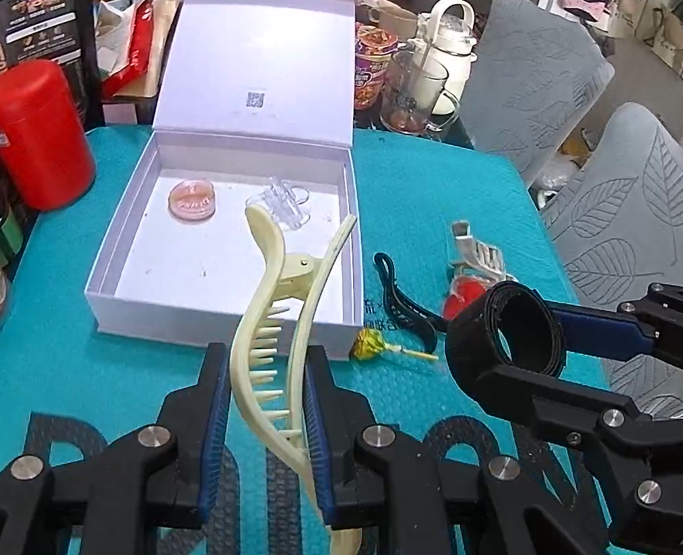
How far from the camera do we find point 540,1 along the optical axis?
1.480 m

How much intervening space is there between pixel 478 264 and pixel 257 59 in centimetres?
32.9

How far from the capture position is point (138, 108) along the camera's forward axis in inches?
18.03

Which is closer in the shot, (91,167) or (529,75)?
(91,167)

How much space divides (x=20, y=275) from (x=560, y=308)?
1.457 ft

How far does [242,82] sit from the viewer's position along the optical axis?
42.4 centimetres

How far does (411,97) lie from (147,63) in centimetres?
36.0

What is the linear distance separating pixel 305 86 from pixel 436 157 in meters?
0.208

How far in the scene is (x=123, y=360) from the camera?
31.2cm

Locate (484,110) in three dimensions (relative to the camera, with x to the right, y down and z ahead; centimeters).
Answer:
(34.1, -36.6, 86.4)

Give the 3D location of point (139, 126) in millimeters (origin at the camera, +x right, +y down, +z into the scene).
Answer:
(-258, -197, 472)

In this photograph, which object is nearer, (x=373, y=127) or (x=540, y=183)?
(x=373, y=127)

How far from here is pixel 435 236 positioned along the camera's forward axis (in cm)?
46.9

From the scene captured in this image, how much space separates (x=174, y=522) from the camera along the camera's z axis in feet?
0.215

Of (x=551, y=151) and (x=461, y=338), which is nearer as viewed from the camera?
(x=461, y=338)

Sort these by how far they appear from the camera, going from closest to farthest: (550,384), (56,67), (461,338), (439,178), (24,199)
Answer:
(550,384) → (461,338) → (56,67) → (24,199) → (439,178)

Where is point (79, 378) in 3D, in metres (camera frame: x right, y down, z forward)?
(-0.213, 0.089, 0.291)

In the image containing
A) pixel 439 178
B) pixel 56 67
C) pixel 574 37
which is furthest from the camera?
pixel 574 37

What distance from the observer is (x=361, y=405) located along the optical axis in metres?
0.096

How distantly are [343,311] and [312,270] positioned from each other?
25.6 cm

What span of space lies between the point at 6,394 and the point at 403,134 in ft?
1.850

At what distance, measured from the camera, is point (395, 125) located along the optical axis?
0.585m

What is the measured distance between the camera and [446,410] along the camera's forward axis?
0.351 meters
